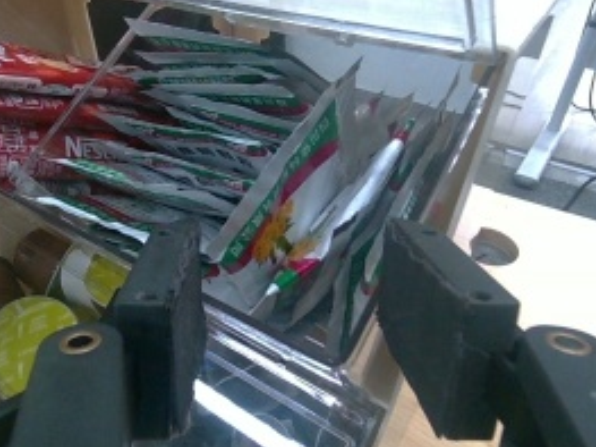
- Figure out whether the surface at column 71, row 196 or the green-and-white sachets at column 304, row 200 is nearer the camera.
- The green-and-white sachets at column 304, row 200
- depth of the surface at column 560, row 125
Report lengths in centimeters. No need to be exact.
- 179 cm
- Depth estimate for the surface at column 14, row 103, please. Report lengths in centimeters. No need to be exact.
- 16 cm
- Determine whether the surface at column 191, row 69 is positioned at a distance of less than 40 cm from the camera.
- Yes
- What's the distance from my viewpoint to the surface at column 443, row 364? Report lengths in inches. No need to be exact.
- 3 in
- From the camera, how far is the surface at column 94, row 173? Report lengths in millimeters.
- 170 mm
